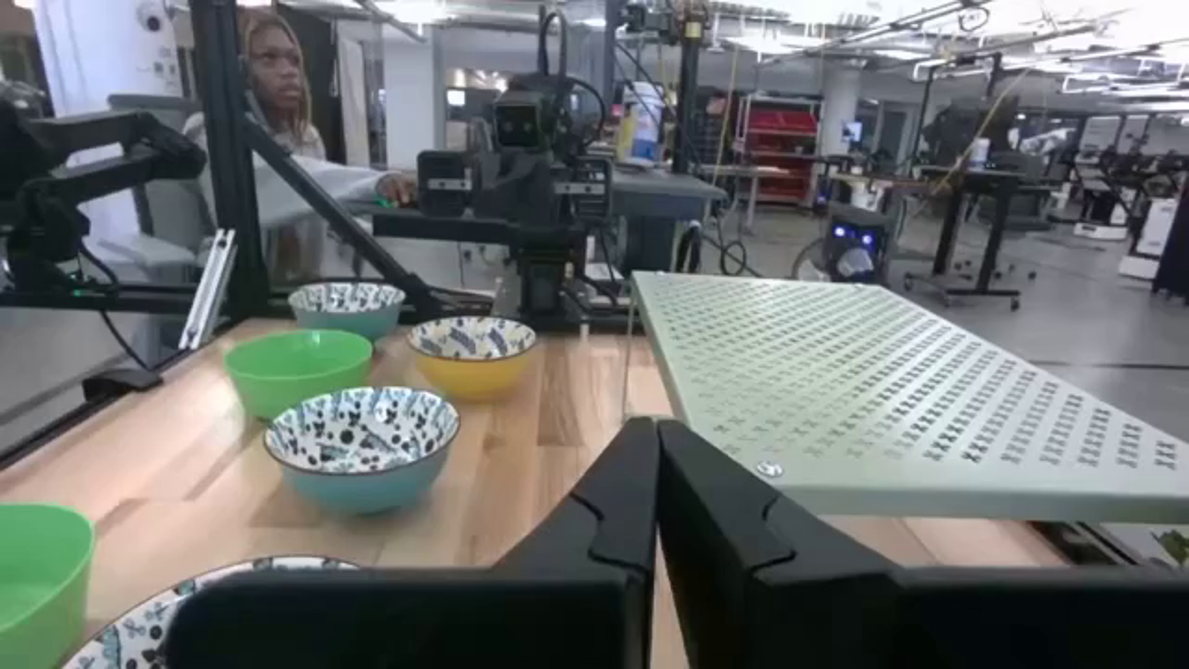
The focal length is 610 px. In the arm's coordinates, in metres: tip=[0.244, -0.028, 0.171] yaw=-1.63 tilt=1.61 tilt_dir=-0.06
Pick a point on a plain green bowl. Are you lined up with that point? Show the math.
Plain green bowl: pixel (47, 536)
Going straight down, the gripper lands: below the image
Gap right in the image: about -0.278 m
Gap up in the image: about 0.162 m
Image right, in the arm's axes = (cos(yaw), sin(yaw)) = (cos(-1.63), sin(-1.63)) = (-0.059, -0.998)
Image up, in the arm's axes = (-sin(yaw), cos(yaw)) = (0.998, -0.059)
Move = gap right * image right + gap up * image up = -0.278 * (-0.059, -0.998) + 0.162 * (0.998, -0.059) = (0.178, 0.268) m
New position = tip + move = (0.244, -0.028) + (0.178, 0.268) = (0.422, 0.240) m
Distance to move = sqrt(0.178^2 + 0.268^2) = 0.322 m
Lined up (within 0.02 m)? 0.322 >= 0.02, so no
